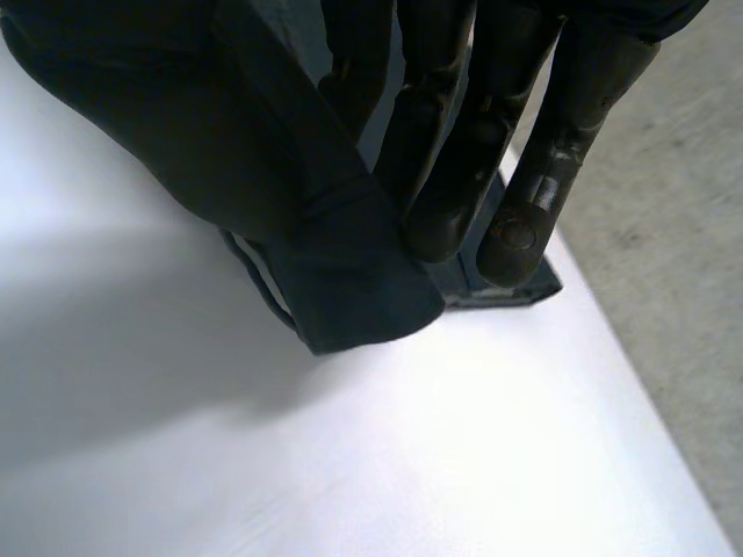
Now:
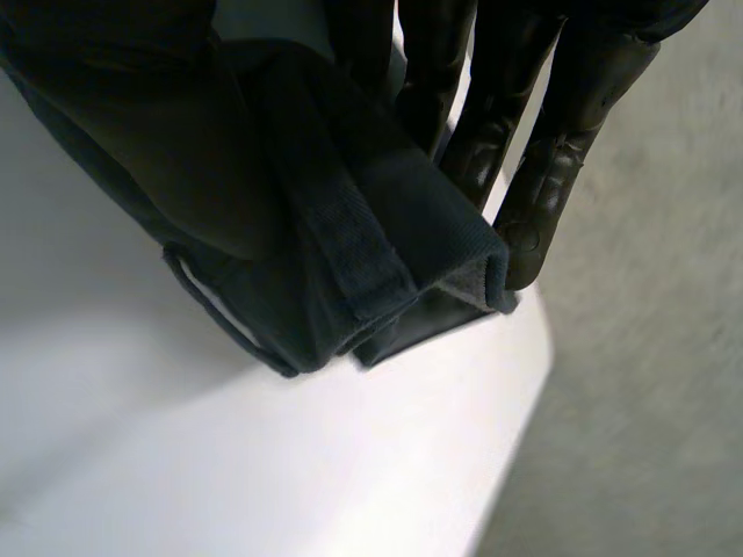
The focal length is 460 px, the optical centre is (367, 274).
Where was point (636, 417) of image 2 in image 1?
out of view
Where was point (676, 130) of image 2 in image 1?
out of view
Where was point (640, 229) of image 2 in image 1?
out of view
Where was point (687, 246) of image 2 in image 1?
out of view
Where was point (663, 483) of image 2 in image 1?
out of view
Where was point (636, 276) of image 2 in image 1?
out of view
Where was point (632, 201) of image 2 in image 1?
out of view
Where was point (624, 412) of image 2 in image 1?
out of view
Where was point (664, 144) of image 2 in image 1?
out of view
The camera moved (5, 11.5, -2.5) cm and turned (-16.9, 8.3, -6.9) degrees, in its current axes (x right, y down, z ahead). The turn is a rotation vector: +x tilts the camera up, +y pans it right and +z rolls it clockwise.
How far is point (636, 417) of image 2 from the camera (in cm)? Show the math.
Same point in image 1: out of view, so can't triangulate
Estimated depth: about 66.9 cm
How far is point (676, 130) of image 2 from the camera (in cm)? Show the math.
Same point in image 1: out of view, so can't triangulate
Estimated depth: about 54.9 cm
